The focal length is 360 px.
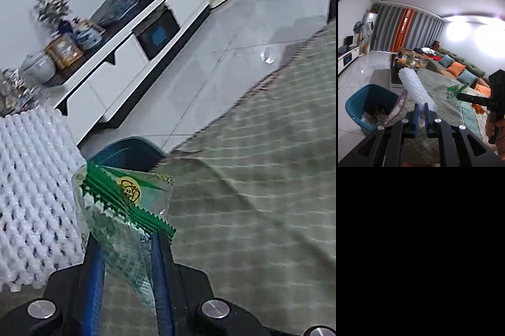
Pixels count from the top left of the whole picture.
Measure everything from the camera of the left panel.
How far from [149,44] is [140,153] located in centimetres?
180.6

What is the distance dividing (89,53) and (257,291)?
6.169ft

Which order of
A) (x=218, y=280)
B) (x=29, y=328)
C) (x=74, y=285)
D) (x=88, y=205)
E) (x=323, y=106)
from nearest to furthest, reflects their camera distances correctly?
(x=29, y=328)
(x=74, y=285)
(x=88, y=205)
(x=218, y=280)
(x=323, y=106)

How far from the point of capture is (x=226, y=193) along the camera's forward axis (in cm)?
23.2

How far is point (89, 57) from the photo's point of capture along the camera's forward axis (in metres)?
1.815

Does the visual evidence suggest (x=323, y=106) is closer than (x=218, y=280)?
No

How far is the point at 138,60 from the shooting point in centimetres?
205.6

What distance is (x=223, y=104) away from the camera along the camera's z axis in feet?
5.516

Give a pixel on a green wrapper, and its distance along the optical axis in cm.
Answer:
(120, 211), 11.2 cm

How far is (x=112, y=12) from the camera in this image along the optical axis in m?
2.141

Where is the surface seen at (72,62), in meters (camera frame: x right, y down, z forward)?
(-0.518, -0.576, 1.839)

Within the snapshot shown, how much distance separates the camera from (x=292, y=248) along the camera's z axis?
18.3cm

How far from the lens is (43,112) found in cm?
22.2

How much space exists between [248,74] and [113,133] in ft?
2.620

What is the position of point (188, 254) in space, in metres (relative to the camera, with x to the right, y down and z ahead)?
(0.013, 0.052, 0.210)

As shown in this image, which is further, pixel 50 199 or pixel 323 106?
pixel 323 106

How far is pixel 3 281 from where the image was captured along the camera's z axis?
0.563ft

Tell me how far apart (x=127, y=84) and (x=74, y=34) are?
0.435m
